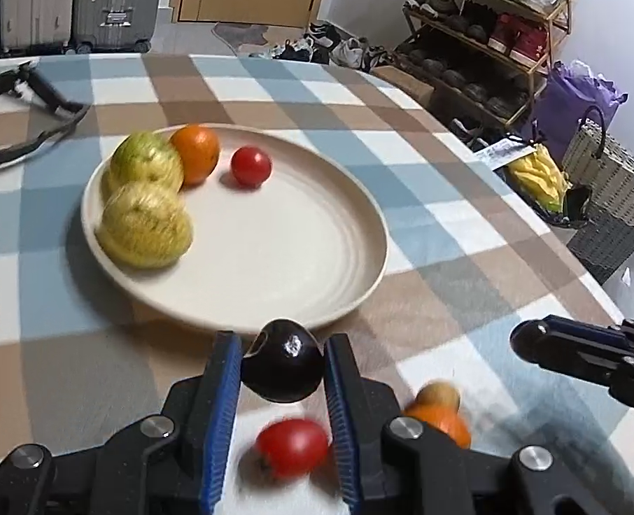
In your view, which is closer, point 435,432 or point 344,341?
point 435,432

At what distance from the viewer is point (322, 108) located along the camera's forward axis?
47.7cm

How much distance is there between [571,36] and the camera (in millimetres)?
1295

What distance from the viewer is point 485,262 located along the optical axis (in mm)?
349

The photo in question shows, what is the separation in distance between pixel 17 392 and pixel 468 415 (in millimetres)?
243

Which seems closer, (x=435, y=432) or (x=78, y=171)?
(x=435, y=432)

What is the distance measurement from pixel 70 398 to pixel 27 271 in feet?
0.286

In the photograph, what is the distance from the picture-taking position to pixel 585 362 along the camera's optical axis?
179mm

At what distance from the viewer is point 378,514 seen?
0.232 ft

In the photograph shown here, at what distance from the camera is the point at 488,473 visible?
0.073m

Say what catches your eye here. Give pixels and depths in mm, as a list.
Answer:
- cream plate (350, 299): 251 mm
- black strap (7, 117): 302 mm
- small tomato (251, 164): 306 mm
- dark plum (283, 369): 124 mm
- wicker basket (615, 185): 887 mm

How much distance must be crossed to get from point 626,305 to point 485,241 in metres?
1.308

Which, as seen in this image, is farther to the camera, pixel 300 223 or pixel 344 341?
pixel 300 223

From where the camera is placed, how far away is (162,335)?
21.3cm

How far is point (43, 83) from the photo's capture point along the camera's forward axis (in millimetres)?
313

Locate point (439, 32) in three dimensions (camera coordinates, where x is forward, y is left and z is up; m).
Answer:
(1.673, -0.565, 0.986)

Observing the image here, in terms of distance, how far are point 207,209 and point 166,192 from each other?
0.068 m

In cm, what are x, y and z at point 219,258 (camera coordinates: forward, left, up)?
(26.1, 6.0, -0.1)
